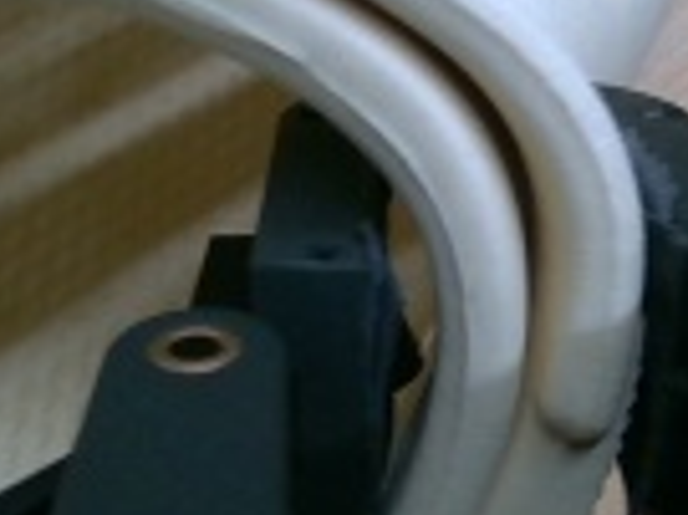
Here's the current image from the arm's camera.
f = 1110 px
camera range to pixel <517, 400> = 3.4 inches
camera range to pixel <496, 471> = 3.4 inches
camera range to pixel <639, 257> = 3.3 inches
